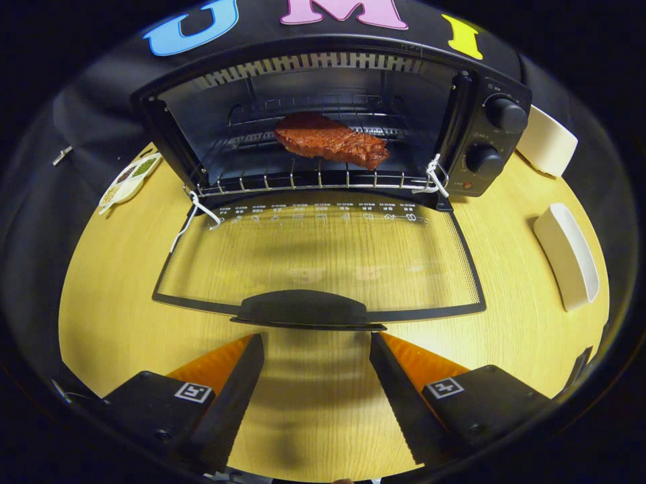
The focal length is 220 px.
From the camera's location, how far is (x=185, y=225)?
0.227 meters

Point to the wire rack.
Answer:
(313,178)

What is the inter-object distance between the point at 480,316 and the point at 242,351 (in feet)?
0.643

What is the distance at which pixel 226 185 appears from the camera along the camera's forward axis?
0.198 metres

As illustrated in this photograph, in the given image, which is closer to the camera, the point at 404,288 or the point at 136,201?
the point at 404,288

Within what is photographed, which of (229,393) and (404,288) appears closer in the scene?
(229,393)

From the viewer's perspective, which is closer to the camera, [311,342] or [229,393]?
[229,393]

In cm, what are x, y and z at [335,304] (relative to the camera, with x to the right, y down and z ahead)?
(1.0, 5.7, 16.9)

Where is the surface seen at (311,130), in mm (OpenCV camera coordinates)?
(-9, -113, 171)

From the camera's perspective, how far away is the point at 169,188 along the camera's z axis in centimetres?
27.9

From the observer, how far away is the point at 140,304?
18.1cm

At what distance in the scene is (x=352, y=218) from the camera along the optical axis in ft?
0.693

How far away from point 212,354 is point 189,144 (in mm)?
221

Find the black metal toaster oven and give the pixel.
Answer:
[341,113]

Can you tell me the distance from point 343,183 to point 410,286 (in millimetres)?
117

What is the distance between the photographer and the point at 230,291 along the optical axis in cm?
18.5

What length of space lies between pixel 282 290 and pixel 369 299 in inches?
2.86

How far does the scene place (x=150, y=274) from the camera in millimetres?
200

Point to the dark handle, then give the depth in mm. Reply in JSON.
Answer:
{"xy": [307, 310], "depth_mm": 168}

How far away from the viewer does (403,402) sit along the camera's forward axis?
6.8cm
